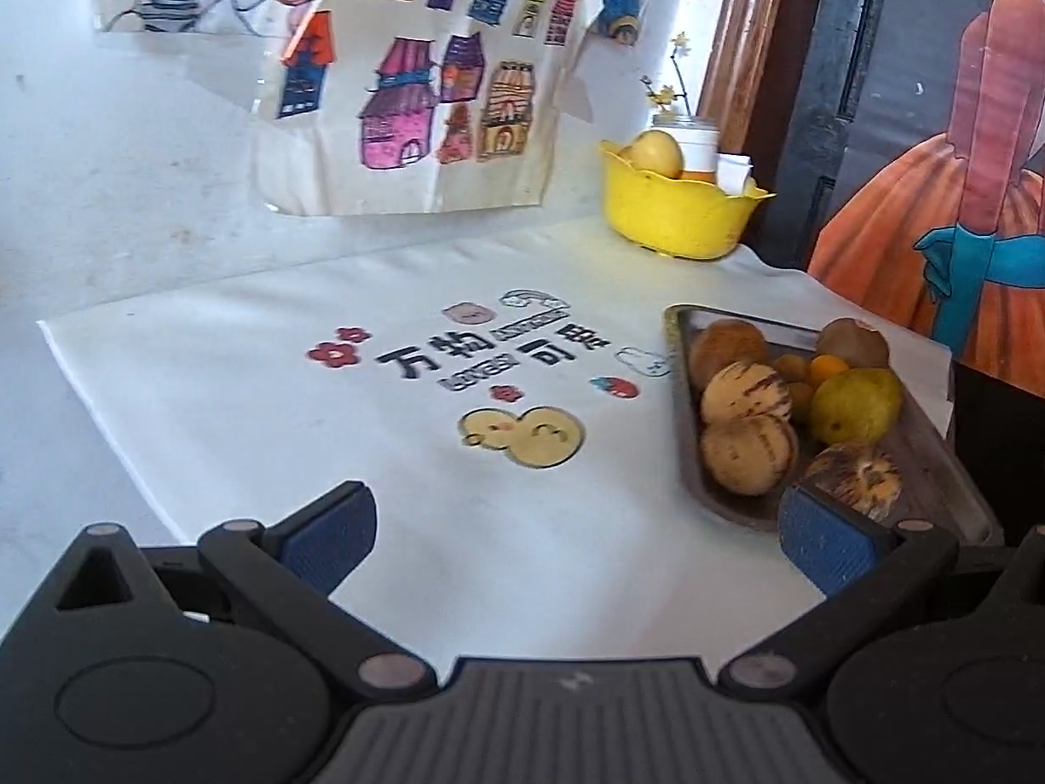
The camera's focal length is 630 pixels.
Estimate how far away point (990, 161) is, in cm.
81.9
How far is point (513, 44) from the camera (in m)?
0.563
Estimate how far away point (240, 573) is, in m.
0.074
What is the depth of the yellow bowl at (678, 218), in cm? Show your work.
Physical size ~ 16.9 cm
Edges: (604, 189), (745, 227)
Size in pixels = sqrt((745 - 604)**2 + (227 - 189)**2) = 146 px
Distance = focal length * physical size / size in pixels = 630 * 16.9 / 146 = 72.9 cm
